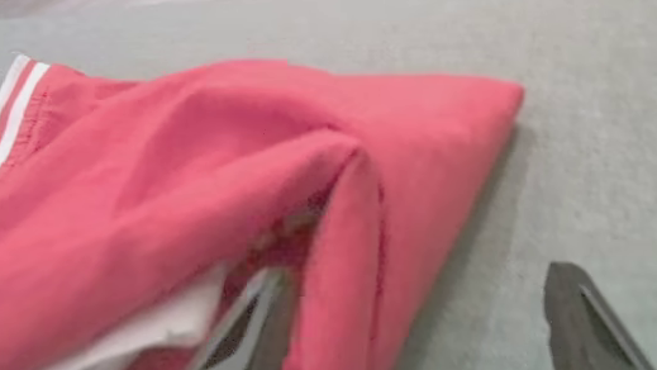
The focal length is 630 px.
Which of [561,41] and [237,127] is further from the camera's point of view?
[561,41]

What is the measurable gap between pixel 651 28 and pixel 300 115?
0.550 feet

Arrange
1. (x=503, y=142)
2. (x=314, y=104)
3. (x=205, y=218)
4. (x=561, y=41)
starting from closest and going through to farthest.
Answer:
1. (x=205, y=218)
2. (x=314, y=104)
3. (x=503, y=142)
4. (x=561, y=41)

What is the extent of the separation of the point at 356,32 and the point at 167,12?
0.528 ft

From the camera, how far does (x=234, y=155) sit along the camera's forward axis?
0.589ft

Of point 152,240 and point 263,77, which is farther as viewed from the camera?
point 263,77

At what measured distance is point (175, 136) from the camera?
0.19 m

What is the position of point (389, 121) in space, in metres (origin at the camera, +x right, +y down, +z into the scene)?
(0.015, -0.016, 0.157)

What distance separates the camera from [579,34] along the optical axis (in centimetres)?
25.5

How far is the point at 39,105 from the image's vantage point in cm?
25.2

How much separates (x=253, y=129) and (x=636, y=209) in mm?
109

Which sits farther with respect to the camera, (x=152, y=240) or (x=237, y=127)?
(x=237, y=127)

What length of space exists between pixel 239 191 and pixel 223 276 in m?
0.02

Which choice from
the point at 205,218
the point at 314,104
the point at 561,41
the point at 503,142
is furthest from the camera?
the point at 561,41

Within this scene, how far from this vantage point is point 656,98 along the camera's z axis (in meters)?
0.20

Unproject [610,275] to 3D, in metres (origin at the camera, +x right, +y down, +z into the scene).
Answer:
(0.072, 0.023, 0.150)

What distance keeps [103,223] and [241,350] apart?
8.4 cm

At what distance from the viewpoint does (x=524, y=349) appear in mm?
141

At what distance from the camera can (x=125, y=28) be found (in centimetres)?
40.8

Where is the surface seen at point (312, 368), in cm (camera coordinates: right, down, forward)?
(-0.3, 3.7, 12.5)

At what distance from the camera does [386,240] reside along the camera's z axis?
0.14m

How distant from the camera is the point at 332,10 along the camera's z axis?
1.139 ft

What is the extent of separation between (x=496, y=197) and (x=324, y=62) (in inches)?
5.12
